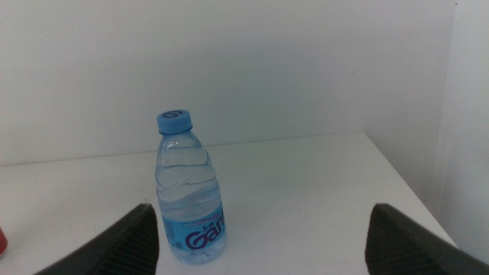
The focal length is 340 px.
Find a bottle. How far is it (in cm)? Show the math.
Position in the image: (187, 184)
Edge pixels: (156, 192), (217, 181)
Apparent size = sqrt((217 - 156)**2 + (192 - 181)**2) = 62 px
True size ~ 6.3 cm
Distance from the camera = focal length * true size / apparent size = 340 * 6.3 / 62 = 34.5 cm
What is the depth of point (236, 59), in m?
0.60
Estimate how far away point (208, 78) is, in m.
0.61
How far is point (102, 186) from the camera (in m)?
0.56
